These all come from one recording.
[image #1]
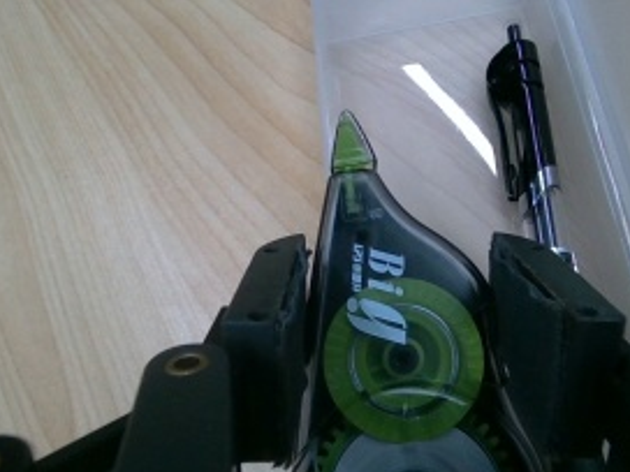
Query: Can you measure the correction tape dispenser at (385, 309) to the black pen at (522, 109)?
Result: 3.4 inches
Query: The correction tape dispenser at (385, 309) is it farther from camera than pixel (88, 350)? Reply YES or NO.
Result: NO
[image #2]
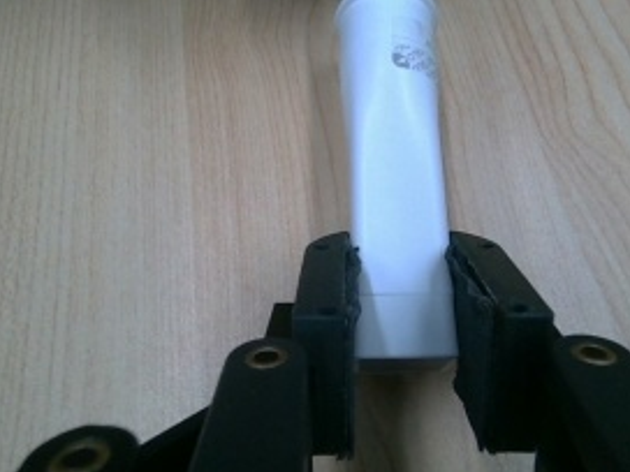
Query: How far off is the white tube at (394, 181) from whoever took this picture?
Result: 3.6 inches
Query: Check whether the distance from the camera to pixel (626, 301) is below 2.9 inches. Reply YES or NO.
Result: NO
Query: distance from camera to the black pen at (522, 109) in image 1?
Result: 5.5 inches
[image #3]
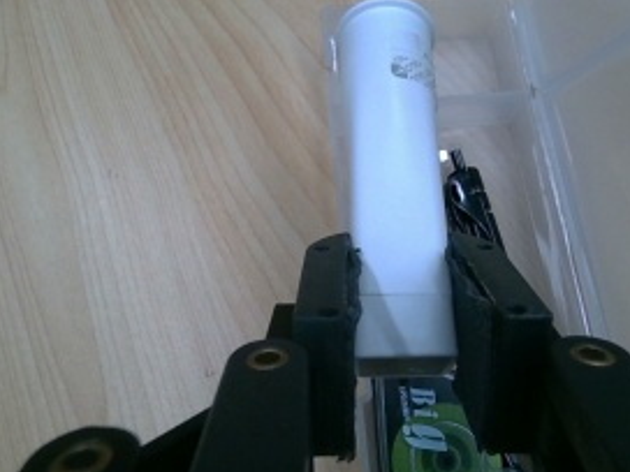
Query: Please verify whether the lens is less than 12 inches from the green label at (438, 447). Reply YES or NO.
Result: YES
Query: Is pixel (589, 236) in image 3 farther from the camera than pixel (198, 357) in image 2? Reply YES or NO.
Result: YES
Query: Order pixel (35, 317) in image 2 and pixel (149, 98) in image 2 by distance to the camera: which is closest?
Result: pixel (35, 317) in image 2
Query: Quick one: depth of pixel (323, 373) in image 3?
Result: 3.0 inches
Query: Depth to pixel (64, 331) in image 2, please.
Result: 4.4 inches
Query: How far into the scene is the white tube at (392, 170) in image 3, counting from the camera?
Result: 4.2 inches
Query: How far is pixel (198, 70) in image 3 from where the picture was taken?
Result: 8.0 inches
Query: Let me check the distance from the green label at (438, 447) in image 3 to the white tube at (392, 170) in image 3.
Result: 3.2 inches
